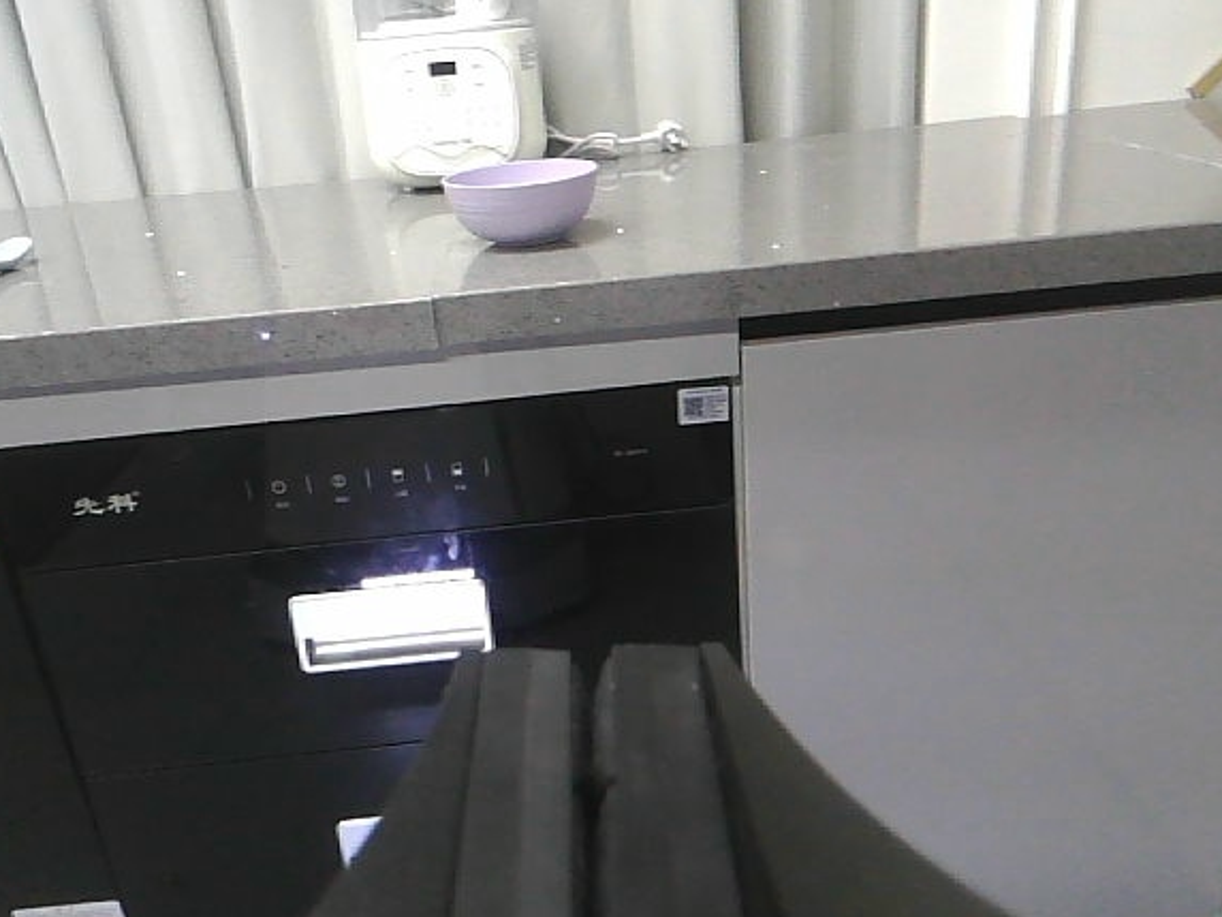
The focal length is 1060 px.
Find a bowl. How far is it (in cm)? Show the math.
Location: (526, 199)
Edge pixels: (453, 209), (592, 197)
Span in pixels = sqrt((592 - 453)^2 + (209 - 197)^2) = 140 px
True span ≈ 11.6 cm
Depth = focal length * true span / span in pixels = 1060 * 11.6 / 140 = 87.8 cm
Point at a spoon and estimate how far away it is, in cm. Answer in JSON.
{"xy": [7, 253], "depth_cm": 100.7}
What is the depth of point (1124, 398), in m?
0.841
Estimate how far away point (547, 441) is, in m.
0.843
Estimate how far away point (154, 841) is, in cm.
98.3
